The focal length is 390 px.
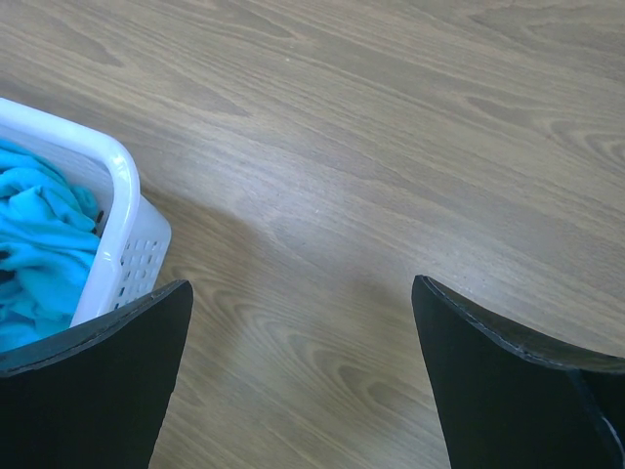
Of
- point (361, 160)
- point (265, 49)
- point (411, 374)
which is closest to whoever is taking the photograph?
point (411, 374)

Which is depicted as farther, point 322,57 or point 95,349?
point 322,57

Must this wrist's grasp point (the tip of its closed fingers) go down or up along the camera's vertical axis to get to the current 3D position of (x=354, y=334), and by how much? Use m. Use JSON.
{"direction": "down", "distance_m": 0.048}

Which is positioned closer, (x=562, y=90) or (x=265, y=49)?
(x=562, y=90)

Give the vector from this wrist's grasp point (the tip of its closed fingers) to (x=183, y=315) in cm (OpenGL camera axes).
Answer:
(-4.2, -0.9, 1.1)

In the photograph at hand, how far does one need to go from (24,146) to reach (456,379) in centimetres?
29.0

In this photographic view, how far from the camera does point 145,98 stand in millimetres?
329

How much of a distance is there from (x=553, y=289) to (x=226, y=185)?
0.240m

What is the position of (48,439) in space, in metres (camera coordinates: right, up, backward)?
(-0.049, -0.037, -0.070)

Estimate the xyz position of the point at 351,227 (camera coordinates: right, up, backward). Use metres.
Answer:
(0.026, 0.007, -0.276)

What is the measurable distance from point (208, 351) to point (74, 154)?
0.524 feet

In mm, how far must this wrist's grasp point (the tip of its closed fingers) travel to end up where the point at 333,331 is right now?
130

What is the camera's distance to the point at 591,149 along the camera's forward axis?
25.0cm

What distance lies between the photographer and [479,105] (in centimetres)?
26.9

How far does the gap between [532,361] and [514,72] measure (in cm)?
26.0

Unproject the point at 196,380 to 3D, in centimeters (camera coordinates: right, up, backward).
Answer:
(-8.8, -10.7, -28.6)

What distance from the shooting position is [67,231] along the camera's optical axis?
0.877ft

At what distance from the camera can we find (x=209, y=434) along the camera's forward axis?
0.279 meters

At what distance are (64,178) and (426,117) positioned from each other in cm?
26.7

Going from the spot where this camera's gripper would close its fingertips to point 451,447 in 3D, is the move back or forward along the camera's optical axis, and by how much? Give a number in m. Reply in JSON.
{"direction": "back", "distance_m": 0.040}

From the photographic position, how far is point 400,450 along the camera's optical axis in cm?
25.0

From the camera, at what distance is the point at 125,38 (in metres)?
0.342

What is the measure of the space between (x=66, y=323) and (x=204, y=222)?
0.388ft

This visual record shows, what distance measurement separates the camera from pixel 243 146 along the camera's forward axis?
0.994 feet

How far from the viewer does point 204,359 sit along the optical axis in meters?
0.287

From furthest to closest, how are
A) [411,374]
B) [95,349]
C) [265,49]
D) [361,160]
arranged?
[265,49]
[361,160]
[411,374]
[95,349]

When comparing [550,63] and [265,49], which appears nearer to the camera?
[550,63]
